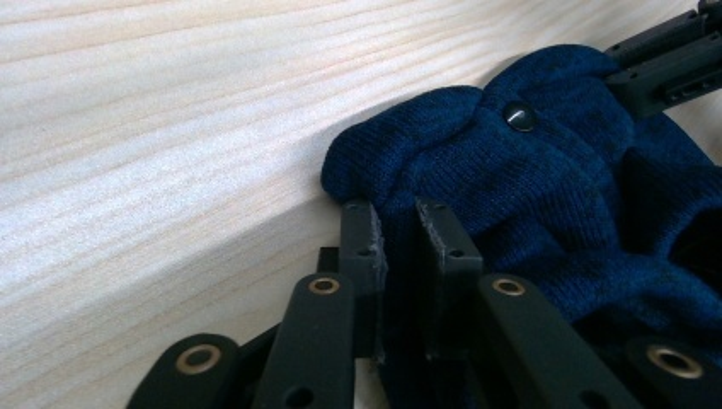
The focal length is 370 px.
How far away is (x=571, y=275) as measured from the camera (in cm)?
8.6

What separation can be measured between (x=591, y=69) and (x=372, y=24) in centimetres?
9.8

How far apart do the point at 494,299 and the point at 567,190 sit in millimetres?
47

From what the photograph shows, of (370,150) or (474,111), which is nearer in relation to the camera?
(370,150)

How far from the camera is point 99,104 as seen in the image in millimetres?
101

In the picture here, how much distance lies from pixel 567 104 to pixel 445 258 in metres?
0.106

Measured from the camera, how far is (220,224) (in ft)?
0.342

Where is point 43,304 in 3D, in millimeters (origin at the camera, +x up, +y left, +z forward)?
(-23, 74, 85)

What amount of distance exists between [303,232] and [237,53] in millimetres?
63

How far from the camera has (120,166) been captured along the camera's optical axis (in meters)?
0.099

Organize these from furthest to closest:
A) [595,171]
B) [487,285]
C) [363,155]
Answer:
[595,171]
[363,155]
[487,285]

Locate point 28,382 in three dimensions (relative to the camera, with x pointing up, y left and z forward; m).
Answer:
(-0.039, 0.073, 0.080)

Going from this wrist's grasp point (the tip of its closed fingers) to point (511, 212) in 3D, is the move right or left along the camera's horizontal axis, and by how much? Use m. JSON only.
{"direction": "right", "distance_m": 0.030}

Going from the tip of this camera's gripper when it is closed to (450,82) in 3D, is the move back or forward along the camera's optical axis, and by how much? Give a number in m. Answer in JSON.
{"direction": "forward", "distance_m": 0.040}

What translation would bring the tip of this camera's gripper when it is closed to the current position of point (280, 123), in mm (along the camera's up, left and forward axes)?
(34, 36, 6)

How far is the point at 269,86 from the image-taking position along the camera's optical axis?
0.122 m

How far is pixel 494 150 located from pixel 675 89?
106mm

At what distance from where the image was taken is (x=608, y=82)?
6.08 inches

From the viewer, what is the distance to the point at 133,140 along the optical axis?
10.2cm

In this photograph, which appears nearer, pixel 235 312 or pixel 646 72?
pixel 235 312

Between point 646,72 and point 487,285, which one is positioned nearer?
point 487,285

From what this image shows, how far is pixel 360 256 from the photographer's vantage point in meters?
0.077

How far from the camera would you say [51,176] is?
0.092 meters

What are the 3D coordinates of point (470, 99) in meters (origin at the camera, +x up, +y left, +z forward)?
(0.033, -0.035, 0.117)

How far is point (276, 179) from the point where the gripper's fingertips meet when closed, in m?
0.039

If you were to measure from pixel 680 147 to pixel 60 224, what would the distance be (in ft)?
0.793

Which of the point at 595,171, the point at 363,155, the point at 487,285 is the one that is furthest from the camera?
the point at 595,171
